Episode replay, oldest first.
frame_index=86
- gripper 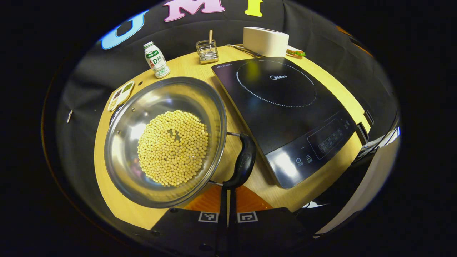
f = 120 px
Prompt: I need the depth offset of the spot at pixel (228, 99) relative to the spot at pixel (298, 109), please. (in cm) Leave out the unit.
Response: 8.0

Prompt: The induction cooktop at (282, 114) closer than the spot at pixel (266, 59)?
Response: yes

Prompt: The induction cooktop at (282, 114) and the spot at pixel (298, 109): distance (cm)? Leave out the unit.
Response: 4.0

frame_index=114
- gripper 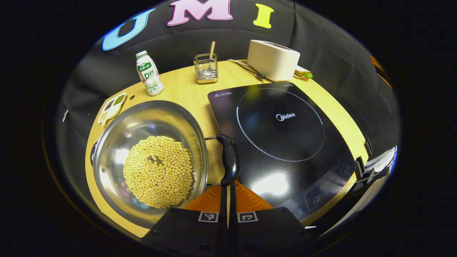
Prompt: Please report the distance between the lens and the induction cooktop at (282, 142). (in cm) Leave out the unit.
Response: 17.4

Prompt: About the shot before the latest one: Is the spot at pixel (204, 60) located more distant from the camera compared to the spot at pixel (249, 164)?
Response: yes

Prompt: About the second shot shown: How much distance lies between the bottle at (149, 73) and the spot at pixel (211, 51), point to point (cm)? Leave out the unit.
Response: 23.7

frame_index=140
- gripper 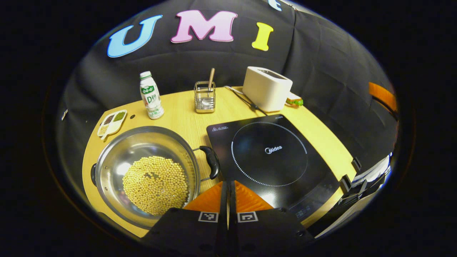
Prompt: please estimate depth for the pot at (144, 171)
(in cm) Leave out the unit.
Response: 21.5

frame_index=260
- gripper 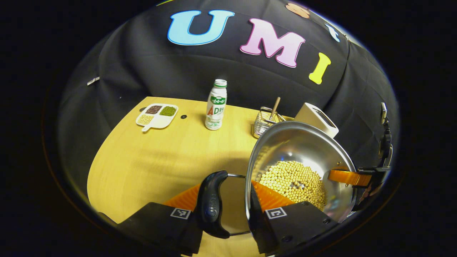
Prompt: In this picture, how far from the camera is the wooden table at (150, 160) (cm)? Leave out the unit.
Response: 27.1

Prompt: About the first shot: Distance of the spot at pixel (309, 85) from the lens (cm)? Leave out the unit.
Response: 21.3

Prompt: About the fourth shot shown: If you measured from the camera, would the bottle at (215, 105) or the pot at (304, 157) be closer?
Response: pot

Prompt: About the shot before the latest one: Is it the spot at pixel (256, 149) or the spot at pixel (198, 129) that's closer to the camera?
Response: spot at pixel (256, 149)

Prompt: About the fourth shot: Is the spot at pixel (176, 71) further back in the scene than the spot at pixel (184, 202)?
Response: yes

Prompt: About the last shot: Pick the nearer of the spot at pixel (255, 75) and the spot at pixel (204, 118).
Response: spot at pixel (204, 118)

